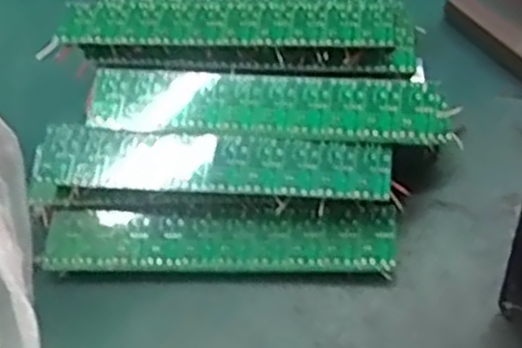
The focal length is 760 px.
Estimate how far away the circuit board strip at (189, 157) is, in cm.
44.4
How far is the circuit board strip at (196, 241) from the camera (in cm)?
44.9
